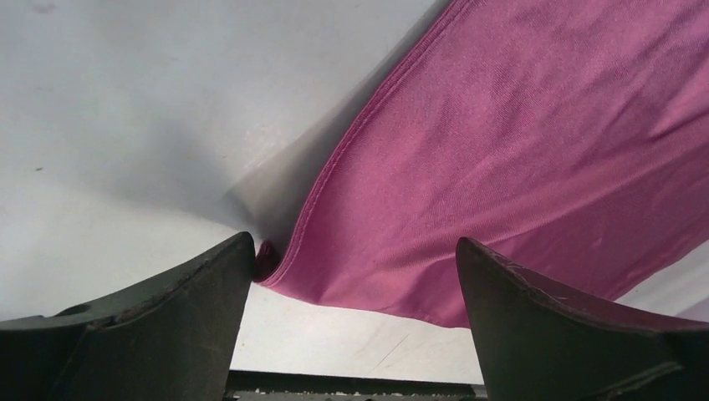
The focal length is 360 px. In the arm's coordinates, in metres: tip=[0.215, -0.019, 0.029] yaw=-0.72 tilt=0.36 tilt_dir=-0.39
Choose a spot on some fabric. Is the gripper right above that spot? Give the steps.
Fabric: at (522, 145)
Spot straight below the gripper: (337, 211)
Offset right in the image: about 0.099 m
Offset up in the image: about 0.012 m
Image right, in the arm's axes = (cos(yaw), sin(yaw)) = (cos(-0.72), sin(-0.72)) = (0.752, -0.659)
Image up, in the arm's axes = (-sin(yaw), cos(yaw)) = (0.659, 0.752)
Move = offset right * image right + offset up * image up = 0.099 * (0.752, -0.659) + 0.012 * (0.659, 0.752) = (0.082, -0.056) m
Target = tip + move = (0.215, -0.019) + (0.082, -0.056) = (0.297, -0.075) m
Length of the move = sqrt(0.082^2 + (-0.056)^2) = 0.099 m
Lined up (within 0.02 m)? 0.099 >= 0.02, so no
